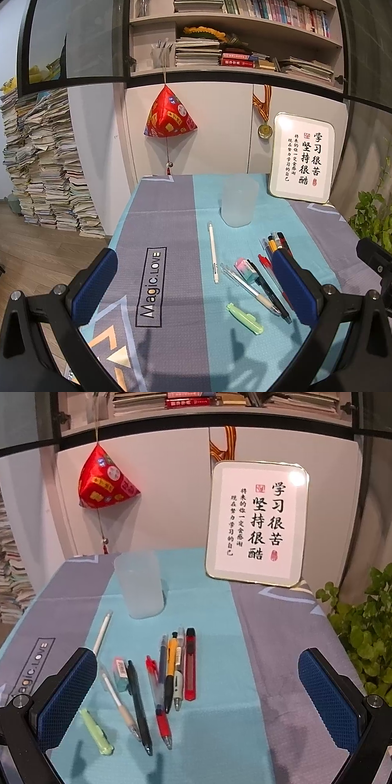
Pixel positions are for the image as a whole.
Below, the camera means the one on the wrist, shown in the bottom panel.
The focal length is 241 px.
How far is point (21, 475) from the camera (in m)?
0.605
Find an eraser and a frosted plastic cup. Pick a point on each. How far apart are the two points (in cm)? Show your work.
Eraser: at (121, 672), depth ≈ 28.1 cm
Frosted plastic cup: at (140, 584), depth ≈ 36.1 cm
Gap across the image ≈ 11.1 cm
Depth gap = 36.1 − 28.1 = 8.0 cm
Total distance = √(gap across the image² + depth gap²) = √(11.1² + 8.0²) = 13.7 cm
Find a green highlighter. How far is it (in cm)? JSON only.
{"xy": [96, 731], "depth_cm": 21.5}
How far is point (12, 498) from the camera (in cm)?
64.7
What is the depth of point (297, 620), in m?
0.371
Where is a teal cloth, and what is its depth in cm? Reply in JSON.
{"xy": [215, 648], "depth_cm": 33.6}
